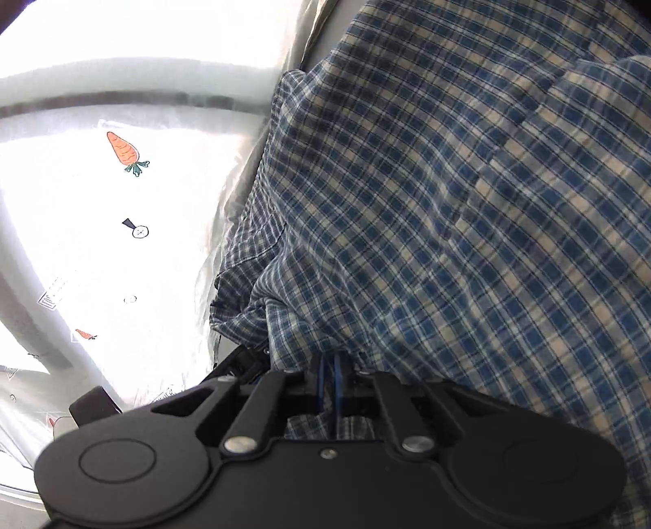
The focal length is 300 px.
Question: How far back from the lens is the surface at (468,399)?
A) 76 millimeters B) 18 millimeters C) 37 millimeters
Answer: A) 76 millimeters

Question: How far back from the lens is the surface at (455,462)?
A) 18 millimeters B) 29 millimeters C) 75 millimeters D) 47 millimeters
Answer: D) 47 millimeters

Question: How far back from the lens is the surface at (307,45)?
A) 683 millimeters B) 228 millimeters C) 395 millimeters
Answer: B) 228 millimeters

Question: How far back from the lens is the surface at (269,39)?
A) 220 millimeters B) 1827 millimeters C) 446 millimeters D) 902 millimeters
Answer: A) 220 millimeters

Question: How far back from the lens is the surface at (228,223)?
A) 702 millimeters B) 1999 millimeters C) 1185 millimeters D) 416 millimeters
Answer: D) 416 millimeters

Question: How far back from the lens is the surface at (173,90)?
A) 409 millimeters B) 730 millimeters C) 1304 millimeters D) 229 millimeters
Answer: D) 229 millimeters

